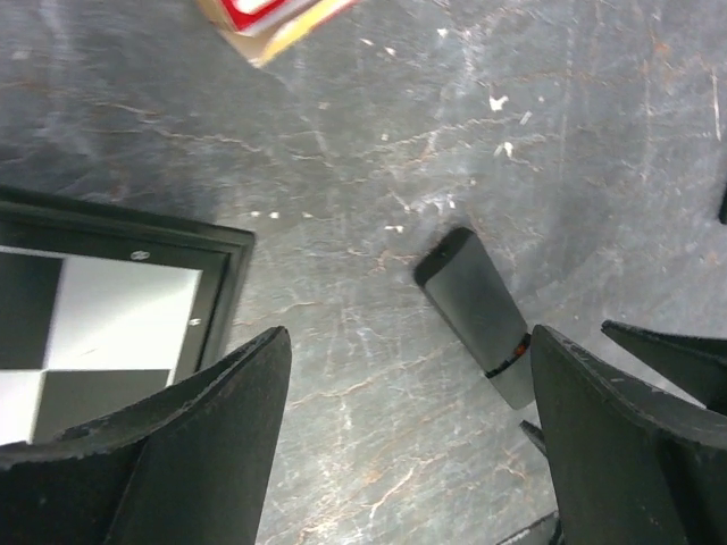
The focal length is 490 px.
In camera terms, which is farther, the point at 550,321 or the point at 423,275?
the point at 550,321

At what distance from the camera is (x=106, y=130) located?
6.02 inches

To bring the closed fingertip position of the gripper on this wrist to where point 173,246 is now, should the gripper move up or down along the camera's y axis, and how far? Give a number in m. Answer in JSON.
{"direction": "up", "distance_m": 0.027}

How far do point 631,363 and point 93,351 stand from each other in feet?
1.411

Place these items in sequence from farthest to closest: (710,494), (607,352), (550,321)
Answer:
(607,352), (550,321), (710,494)

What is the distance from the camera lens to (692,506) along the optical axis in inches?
2.29

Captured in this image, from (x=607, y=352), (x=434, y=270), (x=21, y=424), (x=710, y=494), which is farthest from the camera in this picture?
(x=607, y=352)

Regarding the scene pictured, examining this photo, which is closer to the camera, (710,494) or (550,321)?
(710,494)

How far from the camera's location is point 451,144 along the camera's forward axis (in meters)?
0.221

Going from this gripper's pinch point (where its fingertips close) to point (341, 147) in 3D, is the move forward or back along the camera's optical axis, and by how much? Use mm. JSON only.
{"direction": "forward", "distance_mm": 45}

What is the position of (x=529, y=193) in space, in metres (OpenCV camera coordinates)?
(0.092, -0.044, 0.262)

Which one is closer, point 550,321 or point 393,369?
point 393,369

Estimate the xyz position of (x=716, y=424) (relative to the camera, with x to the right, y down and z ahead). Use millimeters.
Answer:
(56, 24, 71)

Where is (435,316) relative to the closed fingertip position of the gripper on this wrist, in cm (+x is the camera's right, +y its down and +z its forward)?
(2.5, 0.4, 11.2)

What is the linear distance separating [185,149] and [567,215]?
0.219 metres

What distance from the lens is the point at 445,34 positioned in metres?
0.198

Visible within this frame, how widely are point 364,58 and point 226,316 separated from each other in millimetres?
107

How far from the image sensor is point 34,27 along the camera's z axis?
13.6 centimetres

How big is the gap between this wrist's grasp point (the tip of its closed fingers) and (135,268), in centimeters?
8.3

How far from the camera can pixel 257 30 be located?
143 mm

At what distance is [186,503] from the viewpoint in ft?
0.273

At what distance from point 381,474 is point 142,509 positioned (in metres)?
0.238

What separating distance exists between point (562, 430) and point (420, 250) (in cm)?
13.6

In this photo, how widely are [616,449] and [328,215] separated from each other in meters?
0.145

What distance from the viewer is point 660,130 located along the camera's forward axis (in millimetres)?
307

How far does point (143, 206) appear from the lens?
0.545 feet

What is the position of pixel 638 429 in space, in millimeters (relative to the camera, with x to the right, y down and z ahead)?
(43, 25, 72)
